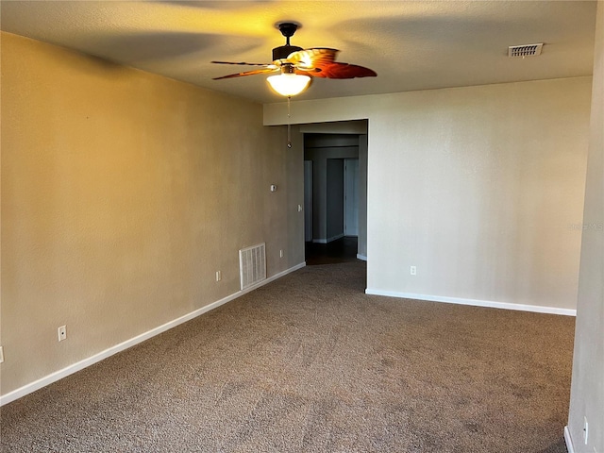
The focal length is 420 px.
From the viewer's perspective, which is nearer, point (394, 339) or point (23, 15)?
point (23, 15)

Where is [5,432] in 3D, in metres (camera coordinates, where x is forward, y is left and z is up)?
(2.48, 1.77, -1.23)

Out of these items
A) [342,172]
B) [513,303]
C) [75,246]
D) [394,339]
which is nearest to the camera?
[75,246]

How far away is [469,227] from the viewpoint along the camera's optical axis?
4.82 metres

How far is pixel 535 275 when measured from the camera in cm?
458

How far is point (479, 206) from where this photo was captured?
4742 millimetres

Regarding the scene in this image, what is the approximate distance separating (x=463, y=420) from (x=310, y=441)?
97 cm

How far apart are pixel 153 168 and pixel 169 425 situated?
7.67 ft

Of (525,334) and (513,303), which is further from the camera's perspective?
(513,303)

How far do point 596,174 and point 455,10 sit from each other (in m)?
1.23

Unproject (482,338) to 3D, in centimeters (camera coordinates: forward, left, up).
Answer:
(388, -168, -104)

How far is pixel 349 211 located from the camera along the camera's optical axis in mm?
10711

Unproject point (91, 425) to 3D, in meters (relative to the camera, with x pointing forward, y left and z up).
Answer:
(2.55, 1.29, -1.22)

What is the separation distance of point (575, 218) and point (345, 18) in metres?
3.42

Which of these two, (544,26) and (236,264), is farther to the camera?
(236,264)

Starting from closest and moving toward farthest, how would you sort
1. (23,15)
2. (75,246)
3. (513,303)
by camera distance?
(23,15), (75,246), (513,303)

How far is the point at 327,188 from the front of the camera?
9.52 m

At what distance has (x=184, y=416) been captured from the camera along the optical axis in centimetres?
264

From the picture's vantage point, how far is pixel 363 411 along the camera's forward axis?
8.80ft

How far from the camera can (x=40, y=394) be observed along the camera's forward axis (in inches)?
115

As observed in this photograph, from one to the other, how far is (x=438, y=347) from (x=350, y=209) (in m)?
7.22

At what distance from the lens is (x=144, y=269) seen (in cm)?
391

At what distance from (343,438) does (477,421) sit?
848mm
